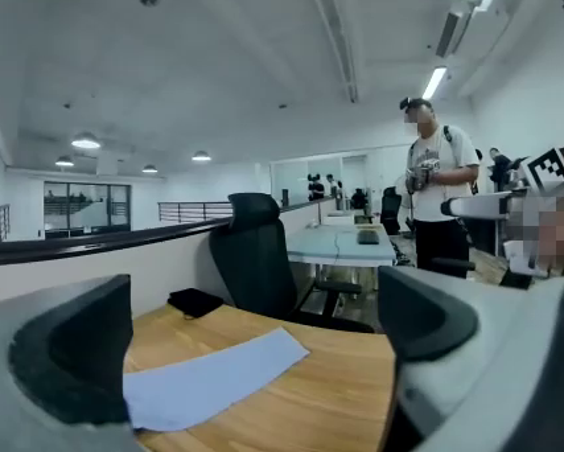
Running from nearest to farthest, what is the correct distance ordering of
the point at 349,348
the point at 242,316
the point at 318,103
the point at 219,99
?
the point at 349,348 → the point at 242,316 → the point at 219,99 → the point at 318,103

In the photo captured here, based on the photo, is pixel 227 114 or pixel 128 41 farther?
pixel 227 114

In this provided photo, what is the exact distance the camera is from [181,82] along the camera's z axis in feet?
9.57

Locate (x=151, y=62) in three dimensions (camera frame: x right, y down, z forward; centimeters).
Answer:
(-217.3, -264.1, 216.6)

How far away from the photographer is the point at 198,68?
8.586 ft

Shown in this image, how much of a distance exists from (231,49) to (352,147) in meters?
3.54

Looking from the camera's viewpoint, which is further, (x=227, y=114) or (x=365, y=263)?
(x=227, y=114)

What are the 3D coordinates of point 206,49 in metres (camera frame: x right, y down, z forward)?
(-1.147, -2.734, 2.203)

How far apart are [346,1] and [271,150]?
406.0cm

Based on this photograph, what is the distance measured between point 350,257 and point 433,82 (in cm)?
352.2

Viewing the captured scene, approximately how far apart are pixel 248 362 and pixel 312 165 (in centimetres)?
550.1

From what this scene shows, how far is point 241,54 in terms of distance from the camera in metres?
2.48

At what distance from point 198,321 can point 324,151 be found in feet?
16.43

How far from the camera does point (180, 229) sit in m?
0.76

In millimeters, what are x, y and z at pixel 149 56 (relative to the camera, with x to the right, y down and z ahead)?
(-2104, -2636, 2015)

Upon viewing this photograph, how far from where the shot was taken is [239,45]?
2.25m

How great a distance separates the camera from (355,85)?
343.5 cm

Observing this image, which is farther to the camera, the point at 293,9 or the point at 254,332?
the point at 293,9

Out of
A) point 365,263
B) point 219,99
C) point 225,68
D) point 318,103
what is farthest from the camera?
point 318,103

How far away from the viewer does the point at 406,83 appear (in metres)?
3.46

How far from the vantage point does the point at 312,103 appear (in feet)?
14.92

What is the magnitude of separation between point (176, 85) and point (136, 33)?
147.2 cm

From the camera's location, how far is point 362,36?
2118 millimetres
